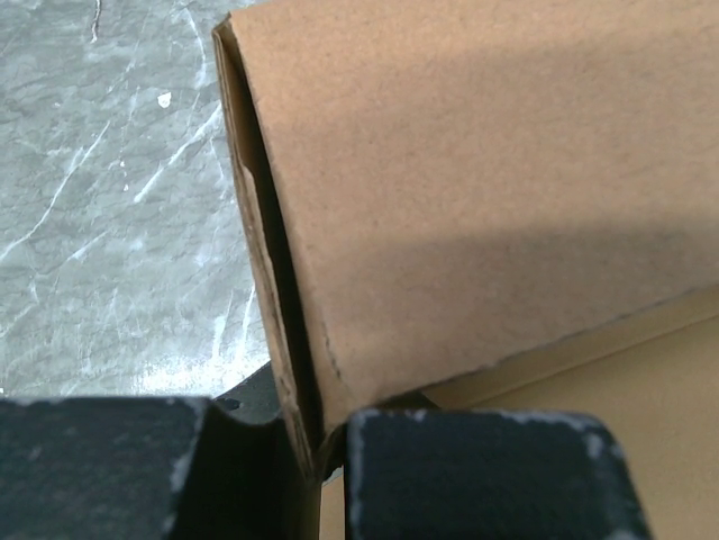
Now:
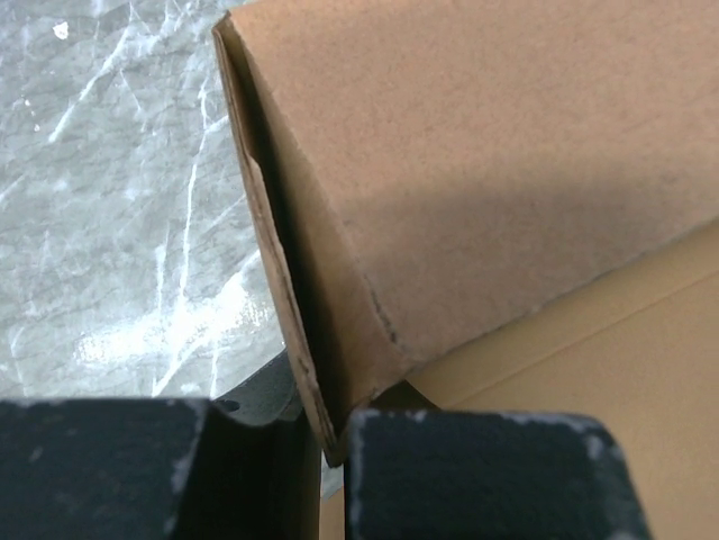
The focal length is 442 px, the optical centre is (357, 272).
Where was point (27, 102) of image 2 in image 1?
[122, 164]
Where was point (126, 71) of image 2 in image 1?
[215, 139]
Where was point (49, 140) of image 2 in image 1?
[135, 200]
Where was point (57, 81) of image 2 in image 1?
[152, 145]
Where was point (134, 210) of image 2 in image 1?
[200, 277]
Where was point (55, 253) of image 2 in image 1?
[119, 312]
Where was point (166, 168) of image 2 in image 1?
[239, 236]
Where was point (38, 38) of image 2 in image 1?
[143, 106]
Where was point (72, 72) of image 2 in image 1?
[167, 138]
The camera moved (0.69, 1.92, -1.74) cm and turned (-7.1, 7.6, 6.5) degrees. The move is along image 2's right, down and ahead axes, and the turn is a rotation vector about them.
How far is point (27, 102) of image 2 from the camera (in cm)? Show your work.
In image 1: (122, 164)
Lens distortion: small
Corrected for the turn = (122, 164) rotated by (7.1, -7.6, -6.5) degrees = (14, 126)
Shift in y = 126 - 102 = 24 px
Pixels from centre = 126 - 272 = -146 px
Depth = (focal length × move down - pixels from centre × move ahead) / shift = (442 × 1.92 - (-146) × (-1.74)) / 24 = (848.64 - 254.04) / 24 = 594.6 / 24 = 24.8 cm
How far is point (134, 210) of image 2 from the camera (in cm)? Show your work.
In image 1: (200, 277)
Lens distortion: small
Corrected for the turn = (200, 277) rotated by (7.1, -7.6, -6.5) degrees = (128, 243)
Shift in y = 243 - 210 = 33 px
Pixels from centre = 243 - 272 = -29 px
Depth = (focal length × move down - pixels from centre × move ahead) / shift = (442 × 1.92 - (-29) × (-1.74)) / 33 = (848.64 - 50.46) / 33 = 798.18 / 33 = 24.2 cm
